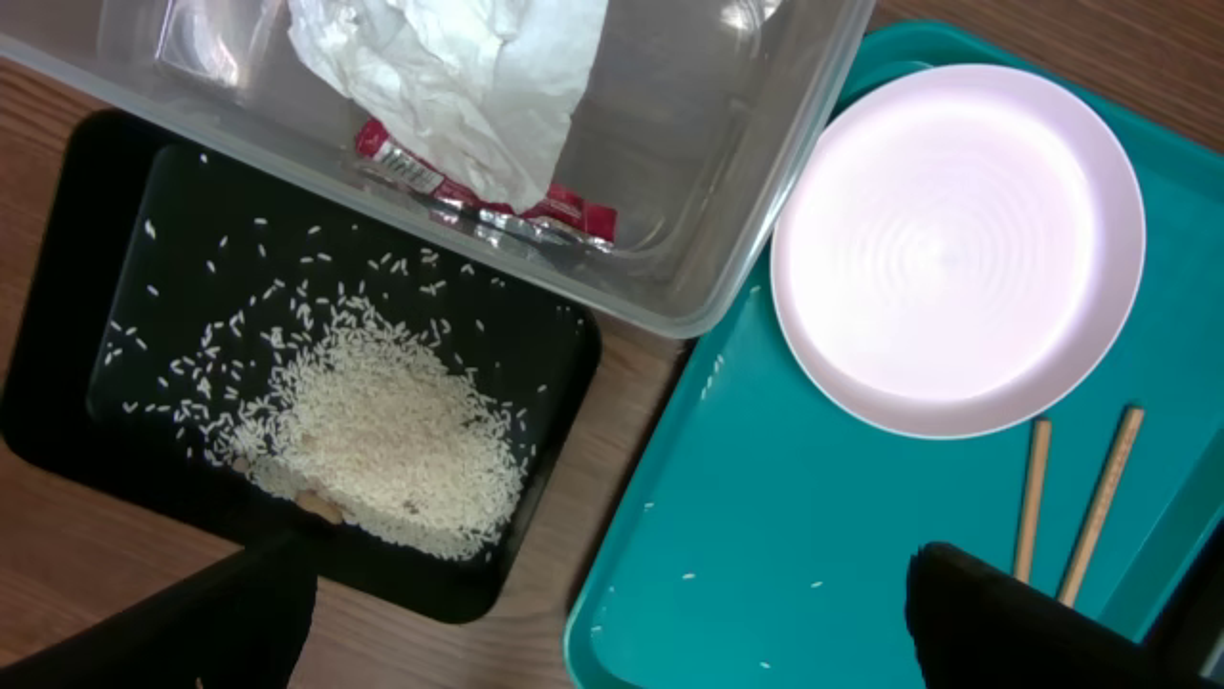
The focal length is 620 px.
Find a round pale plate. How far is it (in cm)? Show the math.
Location: (959, 257)
Endpoints: (874, 424), (1046, 80)
Span in pixels = √((1046 - 874)² + (424 - 80)²) = 385 px
Actual span ≈ 18.8 cm
Distance = focal length × actual span / span in pixels = 620 × 18.8 / 385 = 30.3 cm
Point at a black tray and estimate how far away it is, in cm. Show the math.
Location: (65, 431)
Endpoints: (37, 271), (544, 486)
Span in pixels = √((544 - 37)² + (486 - 271)²) = 551 px
Actual span ≈ 27.7 cm
Distance = focal length × actual span / span in pixels = 620 × 27.7 / 551 = 31.2 cm
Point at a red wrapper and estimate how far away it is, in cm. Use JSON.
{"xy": [563, 213], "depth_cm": 28.8}
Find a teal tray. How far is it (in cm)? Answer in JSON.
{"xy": [785, 506], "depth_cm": 35.4}
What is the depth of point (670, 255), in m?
0.330
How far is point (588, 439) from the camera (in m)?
0.352
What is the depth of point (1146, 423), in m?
0.342
